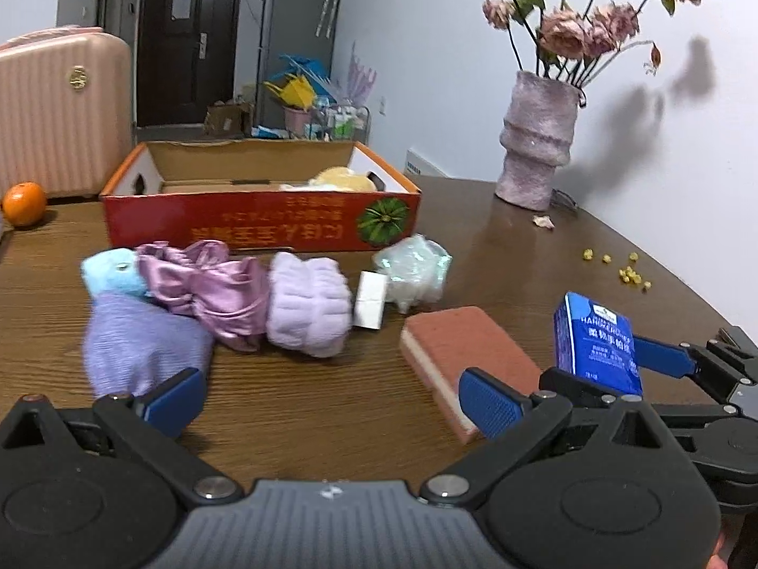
in this photo, which way does the red cardboard box at (179,194) have to slide to end up at the red-brown sponge: right or left?
right

With the red cardboard box at (179,194) as the goal, is the required motion of the fluffy lilac cloth at (309,319) to the left or to the right in the image?
left

If the red cardboard box at (179,194) were slid to the red-brown sponge, which way would it move in the image, down or up?
down

The direction from the red cardboard box at (179,194) to the fluffy lilac cloth at (309,319) in the image: down or up?
down

